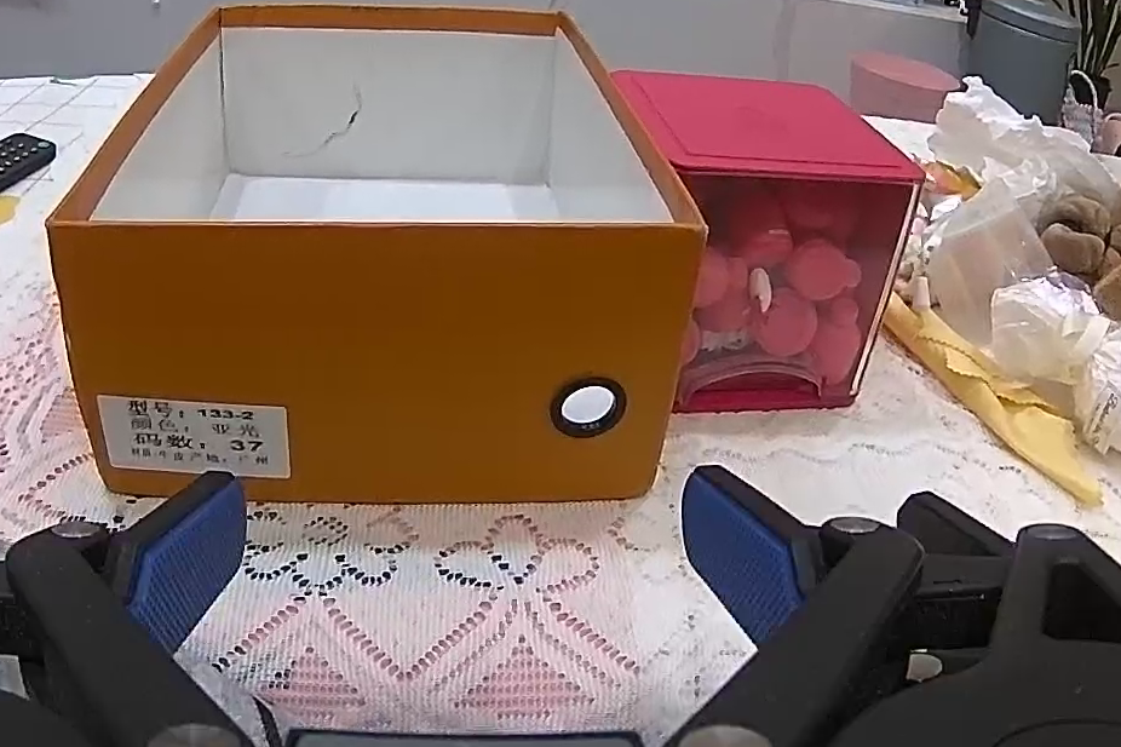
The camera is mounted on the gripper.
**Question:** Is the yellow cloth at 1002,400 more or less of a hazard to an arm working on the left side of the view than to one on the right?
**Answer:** less

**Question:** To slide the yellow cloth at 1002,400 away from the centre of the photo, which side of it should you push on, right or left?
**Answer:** left

